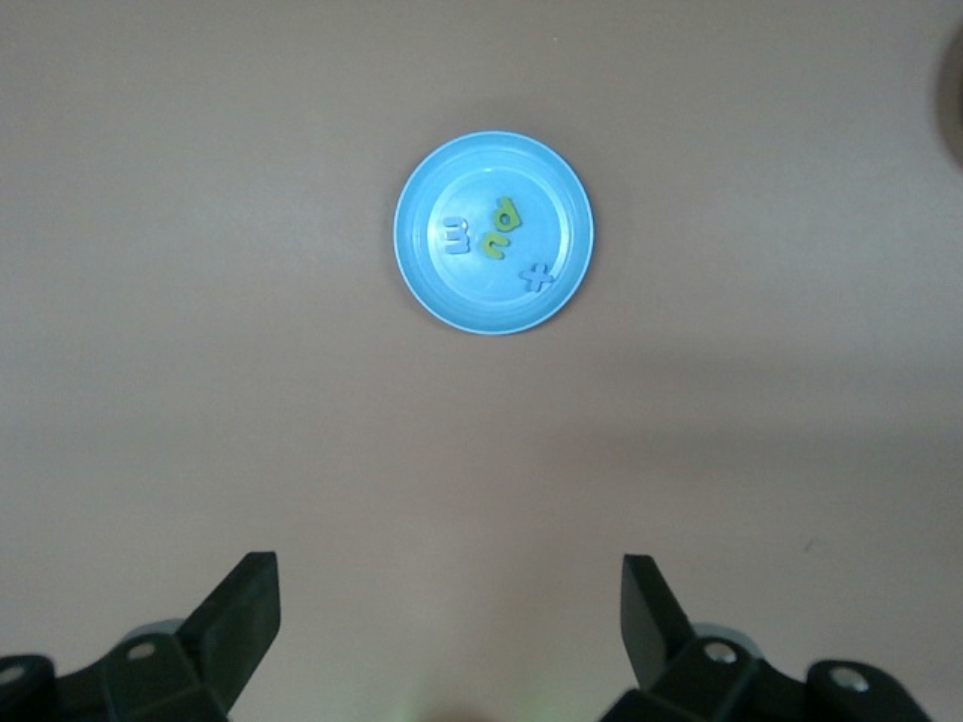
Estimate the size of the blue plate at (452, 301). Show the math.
Actual size ≈ 20.0 cm
Edge pixels: (493, 131), (493, 334)
Size in the image = 334 - 131 = 203 px
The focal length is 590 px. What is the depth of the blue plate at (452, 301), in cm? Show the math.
Distance = focal length × actual size / size in the image = 590 × 20.0 / 203 = 58.1 cm
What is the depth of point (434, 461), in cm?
64.5
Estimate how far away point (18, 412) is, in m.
0.658
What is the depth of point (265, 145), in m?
0.600
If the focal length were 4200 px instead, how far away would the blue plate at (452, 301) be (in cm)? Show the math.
Distance = focal length × actual size / size in the image = 4200 × 20.0 / 203 = 413.8 cm
